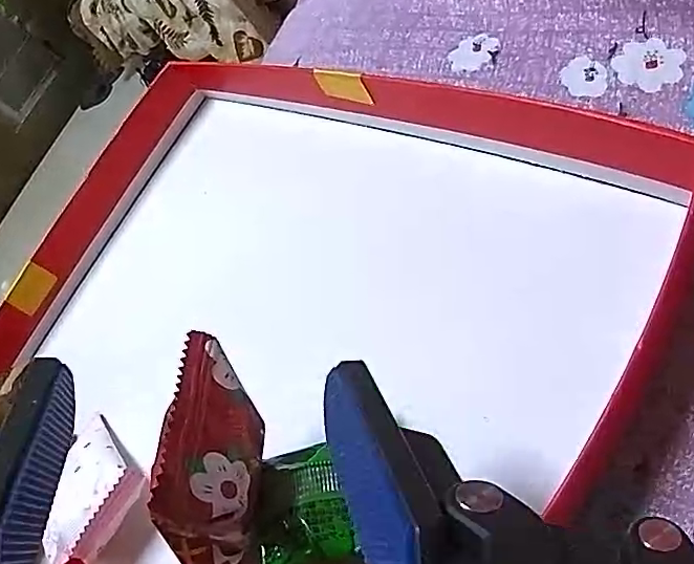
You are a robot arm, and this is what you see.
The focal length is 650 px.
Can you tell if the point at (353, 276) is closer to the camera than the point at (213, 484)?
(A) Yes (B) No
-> (B) No
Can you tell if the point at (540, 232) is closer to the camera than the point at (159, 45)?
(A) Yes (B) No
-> (A) Yes
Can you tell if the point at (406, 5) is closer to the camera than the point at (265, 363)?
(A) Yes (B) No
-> (B) No
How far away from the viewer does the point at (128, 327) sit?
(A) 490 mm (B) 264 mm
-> (B) 264 mm
